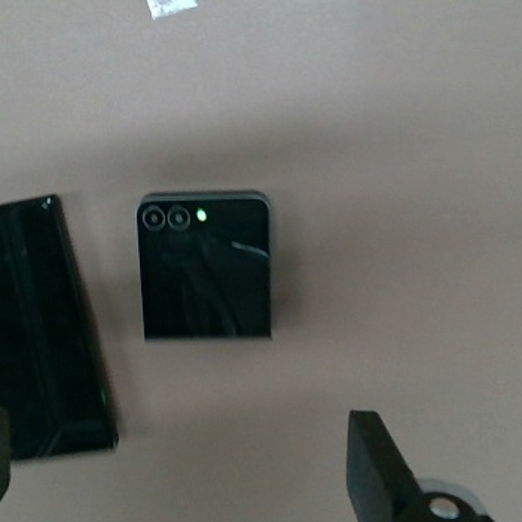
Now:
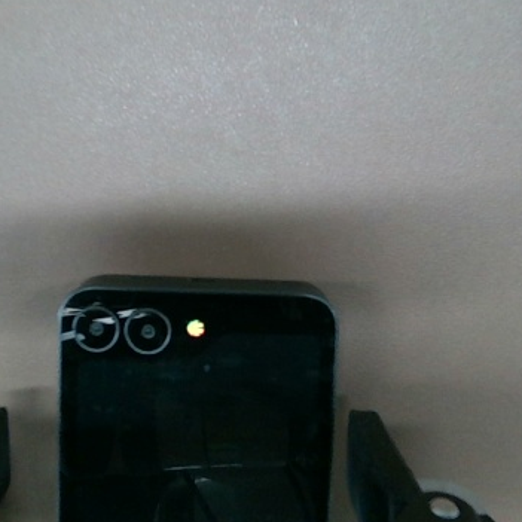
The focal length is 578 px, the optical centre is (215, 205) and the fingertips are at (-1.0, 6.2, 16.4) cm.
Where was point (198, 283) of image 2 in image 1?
[201, 194]
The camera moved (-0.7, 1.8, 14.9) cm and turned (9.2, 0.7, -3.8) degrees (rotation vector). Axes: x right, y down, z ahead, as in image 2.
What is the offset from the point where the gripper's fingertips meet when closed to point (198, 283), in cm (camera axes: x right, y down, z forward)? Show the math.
In image 1: (201, 194)
Lens distortion: small
With the camera's turn undone = (201, 194) rotated by (-9.2, -0.7, 3.8) degrees = (191, 286)
Disparity in x = 191 - 198 = -7 px, too small to triangulate
Estimated depth: about 15.2 cm
Right of the camera = (x - centre x) * depth / focal length = (198 - 215) * 15.2 / 578 = -0.4 cm
Down from the camera = (y - centre y) * depth / focal length = (283 - 205) * 15.2 / 578 = 2.1 cm
Offset = (right, down, depth) - fingertips = (-0.4, 2.1, 15.2) - (-1.0, 6.2, 16.4) = (0.6, -4.1, -1.2) cm
Between the fingers? no
